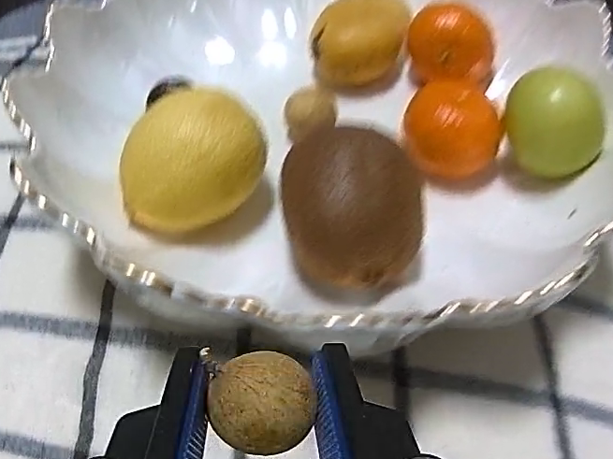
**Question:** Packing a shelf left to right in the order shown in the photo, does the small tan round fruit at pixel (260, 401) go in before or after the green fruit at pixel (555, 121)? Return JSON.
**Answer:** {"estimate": "before"}

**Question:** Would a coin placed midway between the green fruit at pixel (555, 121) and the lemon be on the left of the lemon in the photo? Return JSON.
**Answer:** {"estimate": "no"}

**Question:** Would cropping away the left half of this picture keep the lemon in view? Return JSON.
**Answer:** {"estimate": "no"}

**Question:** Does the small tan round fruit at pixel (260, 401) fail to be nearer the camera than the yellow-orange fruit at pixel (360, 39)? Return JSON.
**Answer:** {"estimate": "no"}

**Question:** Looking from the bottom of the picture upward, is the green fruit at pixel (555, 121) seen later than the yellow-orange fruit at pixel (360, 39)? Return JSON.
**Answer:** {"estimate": "no"}

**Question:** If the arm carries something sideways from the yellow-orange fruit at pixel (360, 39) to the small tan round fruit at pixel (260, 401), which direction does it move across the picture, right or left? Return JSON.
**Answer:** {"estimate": "left"}

